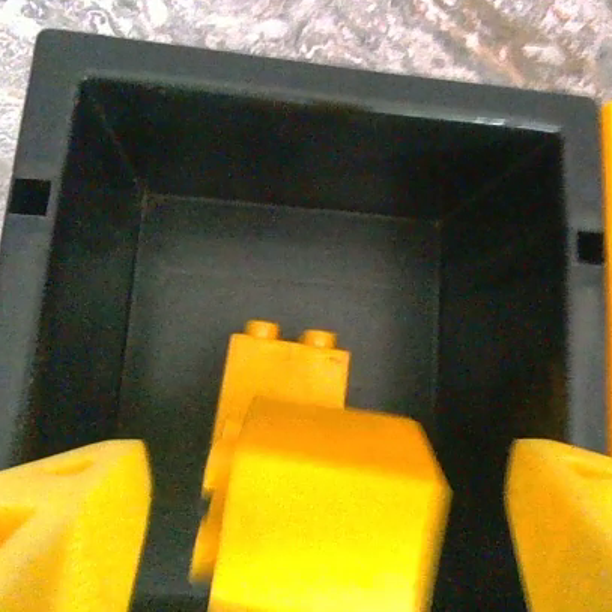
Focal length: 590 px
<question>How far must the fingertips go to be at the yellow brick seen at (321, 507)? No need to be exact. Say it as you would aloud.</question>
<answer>Seventeen millimetres.</answer>
